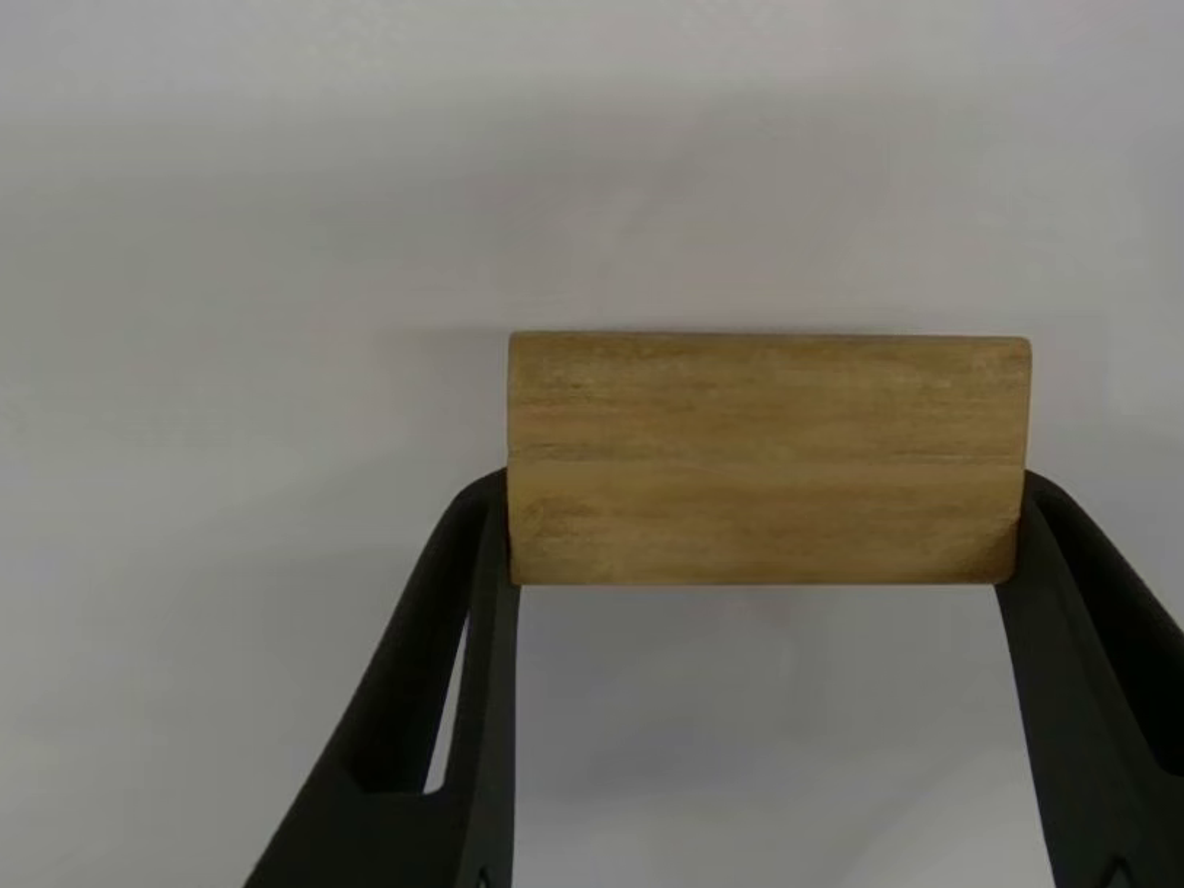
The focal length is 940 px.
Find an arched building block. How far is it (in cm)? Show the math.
Position in the image: (768, 459)
Endpoints: (509, 457), (1024, 463)
Apparent size = √((1024 − 509)² + (463 − 457)²) = 515 px
Real size ≈ 6.2 cm
Depth = focal length × real size / apparent size = 940 × 6.2 / 515 = 11.3 cm
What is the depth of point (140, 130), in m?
0.120
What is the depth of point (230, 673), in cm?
15.2
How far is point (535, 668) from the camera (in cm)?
15.8
